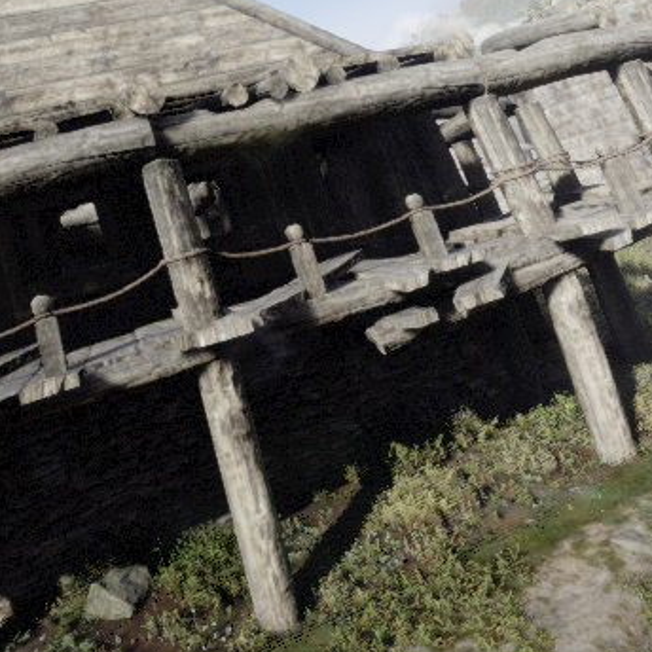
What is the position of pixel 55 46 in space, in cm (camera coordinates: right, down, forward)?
(-388, -400, 784)

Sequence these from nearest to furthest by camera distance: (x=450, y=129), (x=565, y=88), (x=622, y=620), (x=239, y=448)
1. (x=622, y=620)
2. (x=239, y=448)
3. (x=450, y=129)
4. (x=565, y=88)

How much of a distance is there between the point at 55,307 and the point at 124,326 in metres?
0.91

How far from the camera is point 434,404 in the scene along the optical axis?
9357 millimetres

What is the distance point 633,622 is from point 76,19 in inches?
360

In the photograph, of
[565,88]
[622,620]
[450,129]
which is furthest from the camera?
[565,88]

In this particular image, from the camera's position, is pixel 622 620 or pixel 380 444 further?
pixel 380 444

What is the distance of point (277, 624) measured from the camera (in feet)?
20.3

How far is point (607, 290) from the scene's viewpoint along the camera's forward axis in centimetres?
1058

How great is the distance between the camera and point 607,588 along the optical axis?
5.43 meters

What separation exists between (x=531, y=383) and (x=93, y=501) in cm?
648

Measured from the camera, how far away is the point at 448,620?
539 centimetres

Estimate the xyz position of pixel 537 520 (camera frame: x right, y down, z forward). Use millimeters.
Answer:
(2078, 1863, 6755)

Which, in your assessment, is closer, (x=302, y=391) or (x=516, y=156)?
(x=516, y=156)

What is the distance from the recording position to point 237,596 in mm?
7017

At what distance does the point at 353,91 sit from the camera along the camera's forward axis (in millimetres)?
6761

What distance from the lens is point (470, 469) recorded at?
336 inches

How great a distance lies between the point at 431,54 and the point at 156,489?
6602 mm

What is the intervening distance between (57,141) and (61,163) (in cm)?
28

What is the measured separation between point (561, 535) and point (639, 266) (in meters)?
13.2

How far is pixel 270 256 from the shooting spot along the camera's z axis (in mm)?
8725

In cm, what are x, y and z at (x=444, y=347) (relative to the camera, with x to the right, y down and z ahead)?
(173, 24, 948)

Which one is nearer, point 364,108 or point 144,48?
point 364,108
